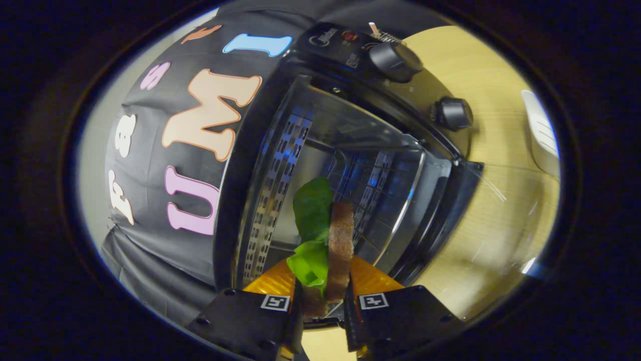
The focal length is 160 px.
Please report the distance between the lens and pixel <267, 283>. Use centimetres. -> ~8.2 centimetres
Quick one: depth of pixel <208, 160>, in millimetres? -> ~456 millimetres
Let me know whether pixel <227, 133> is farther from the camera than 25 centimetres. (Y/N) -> Y
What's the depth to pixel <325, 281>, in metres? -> ~0.088 metres
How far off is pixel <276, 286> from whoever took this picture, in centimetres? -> ~8.0 centimetres
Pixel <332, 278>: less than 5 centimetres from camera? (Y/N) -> N
